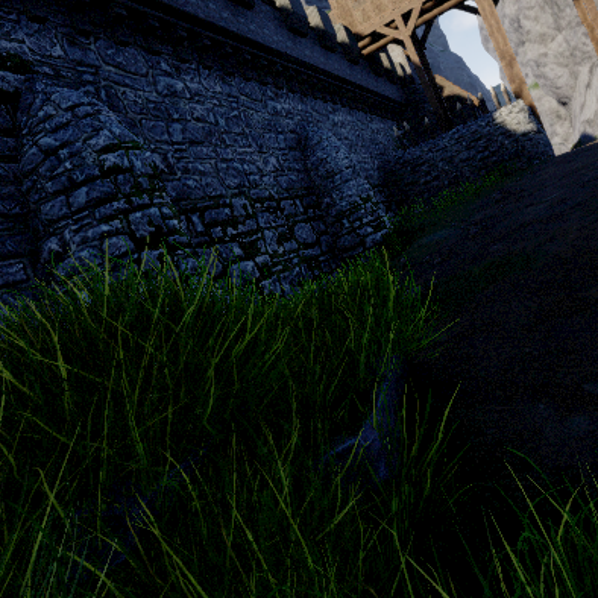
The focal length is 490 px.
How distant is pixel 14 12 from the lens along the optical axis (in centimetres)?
894

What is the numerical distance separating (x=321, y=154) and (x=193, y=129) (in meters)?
5.84

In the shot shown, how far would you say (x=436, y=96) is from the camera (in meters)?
24.9

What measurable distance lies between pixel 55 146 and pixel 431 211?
1374 cm

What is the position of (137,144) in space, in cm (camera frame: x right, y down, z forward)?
(-282, -278, 868)

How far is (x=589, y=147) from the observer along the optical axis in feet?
51.6

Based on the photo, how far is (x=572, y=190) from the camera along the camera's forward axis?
10.7 meters

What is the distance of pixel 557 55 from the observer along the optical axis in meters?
50.4

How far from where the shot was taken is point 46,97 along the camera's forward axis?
852 cm

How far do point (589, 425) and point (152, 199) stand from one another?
7273 millimetres

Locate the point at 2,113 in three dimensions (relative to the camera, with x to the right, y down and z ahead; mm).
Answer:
(-4860, -3142, 8309)

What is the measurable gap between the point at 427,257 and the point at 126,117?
7.30 metres

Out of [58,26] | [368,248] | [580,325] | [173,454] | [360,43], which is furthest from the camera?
[360,43]

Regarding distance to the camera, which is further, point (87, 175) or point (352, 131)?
point (352, 131)

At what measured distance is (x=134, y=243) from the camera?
8.20 metres

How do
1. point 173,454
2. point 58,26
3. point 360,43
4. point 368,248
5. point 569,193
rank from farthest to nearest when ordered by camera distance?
point 360,43 → point 368,248 → point 569,193 → point 58,26 → point 173,454

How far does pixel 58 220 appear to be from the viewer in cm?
813

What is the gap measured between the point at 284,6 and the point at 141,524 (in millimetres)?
19793

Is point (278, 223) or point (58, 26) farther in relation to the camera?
point (278, 223)

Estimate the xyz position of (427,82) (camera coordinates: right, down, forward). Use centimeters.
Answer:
(647, -1091, 2253)

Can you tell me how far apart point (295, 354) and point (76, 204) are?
5656 millimetres

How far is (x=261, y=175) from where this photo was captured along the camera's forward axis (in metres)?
14.3

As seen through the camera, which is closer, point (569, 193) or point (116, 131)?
point (116, 131)
